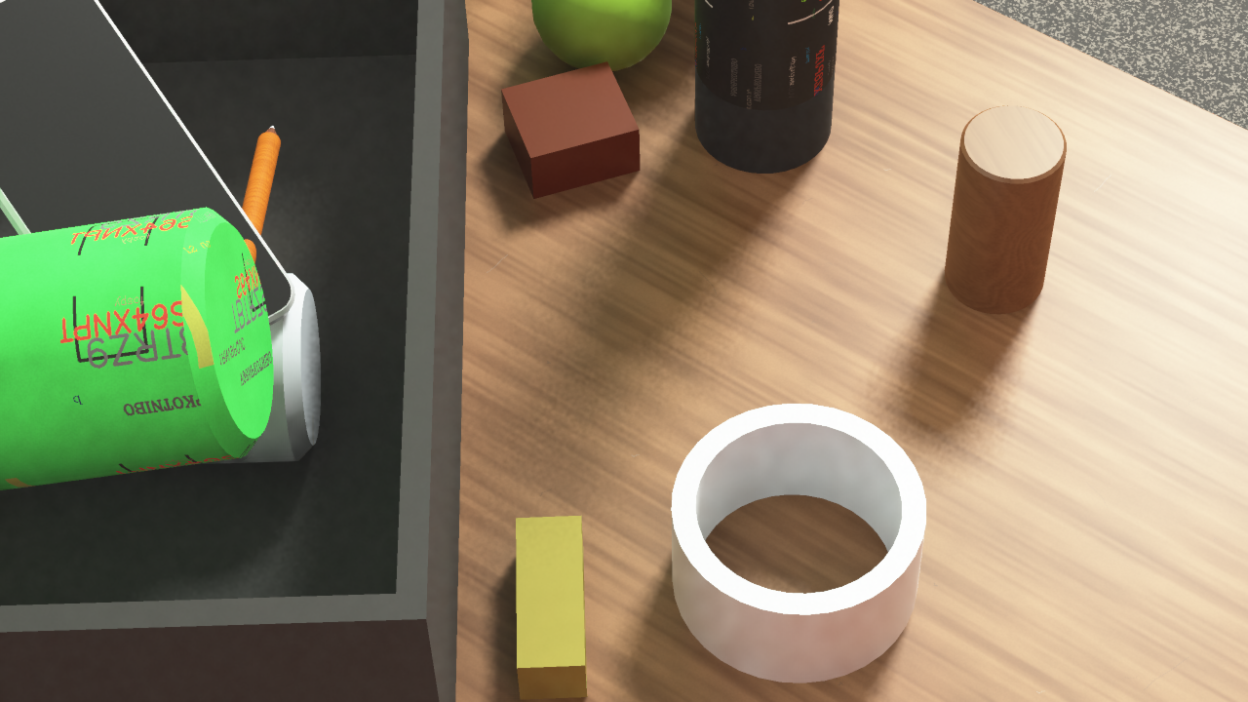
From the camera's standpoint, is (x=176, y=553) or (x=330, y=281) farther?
(x=330, y=281)

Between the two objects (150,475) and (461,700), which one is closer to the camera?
(461,700)

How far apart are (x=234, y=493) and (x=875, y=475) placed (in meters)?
0.251

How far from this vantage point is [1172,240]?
1074 millimetres

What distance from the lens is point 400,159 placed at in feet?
3.633

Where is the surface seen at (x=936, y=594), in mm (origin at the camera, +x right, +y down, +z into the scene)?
(119, 93, 969)

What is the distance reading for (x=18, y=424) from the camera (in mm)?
846

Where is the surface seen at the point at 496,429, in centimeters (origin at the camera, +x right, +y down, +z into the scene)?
(-5.1, 3.1, 102.1)

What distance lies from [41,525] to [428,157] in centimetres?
21.3

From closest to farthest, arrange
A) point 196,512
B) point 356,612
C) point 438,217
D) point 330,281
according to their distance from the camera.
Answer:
point 356,612, point 438,217, point 196,512, point 330,281

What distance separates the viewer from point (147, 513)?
0.996 m

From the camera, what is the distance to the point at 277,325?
0.960 meters

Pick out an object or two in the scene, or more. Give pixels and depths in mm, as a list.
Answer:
- block (550, 607): 942 mm

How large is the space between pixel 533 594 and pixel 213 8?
0.332 m

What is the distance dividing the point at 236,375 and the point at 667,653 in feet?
0.669

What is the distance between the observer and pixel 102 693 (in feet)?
2.821

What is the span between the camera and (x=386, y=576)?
976mm

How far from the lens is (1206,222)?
1.079 meters
